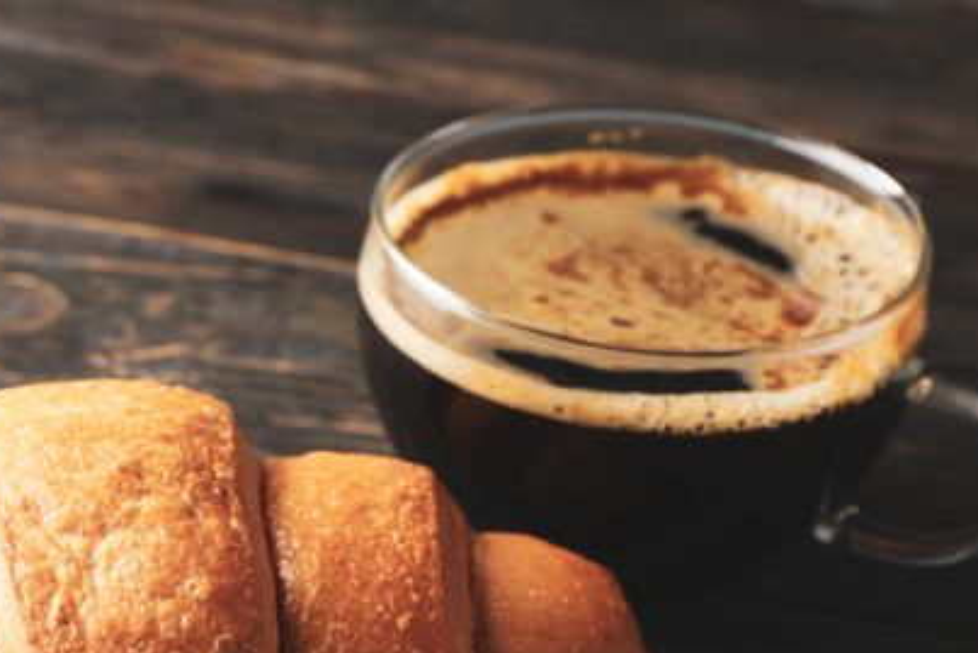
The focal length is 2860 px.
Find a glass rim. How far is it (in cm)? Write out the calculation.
Pixel: (671, 120)
Endpoints: (370, 202), (928, 251)
Apparent span = √((928 - 370)² + (251 - 202)²) = 560 px
True span ≈ 8.5 cm
Depth = focal length × true span / apparent span = 2860 × 8.5 / 560 = 43.4 cm
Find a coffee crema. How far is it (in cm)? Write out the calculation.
Pixel: (646, 290)
Endpoints: (360, 270), (923, 309)
Apparent span = √((923 - 360)² + (309 - 270)²) = 564 px
True span ≈ 8.3 cm
Depth = focal length × true span / apparent span = 2860 × 8.3 / 564 = 42.1 cm
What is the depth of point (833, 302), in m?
0.420
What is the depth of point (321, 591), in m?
0.361
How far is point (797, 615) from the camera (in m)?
0.435
